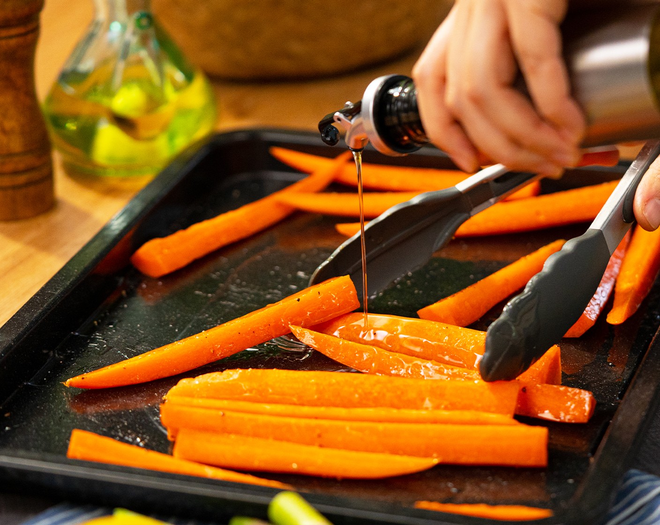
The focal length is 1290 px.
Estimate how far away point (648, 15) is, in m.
0.473
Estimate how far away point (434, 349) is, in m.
0.608
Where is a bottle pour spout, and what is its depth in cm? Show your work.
Position in the image: (379, 118)
Endpoints: (320, 131), (416, 110)
Apparent size = √((416 - 320)² + (131 - 110)²) = 98 px
Actual size ≈ 4.1 cm
Depth = focal length × actual size / apparent size = 1290 × 4.1 / 98 = 54.0 cm
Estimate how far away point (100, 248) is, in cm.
68.7
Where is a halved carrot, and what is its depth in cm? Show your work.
Position in the image: (377, 434)
Endpoints: (160, 416), (546, 450)
Apparent size = √((546 - 160)² + (450 - 416)²) = 387 px
Actual size ≈ 16.2 cm
Depth = focal length × actual size / apparent size = 1290 × 16.2 / 387 = 54.0 cm
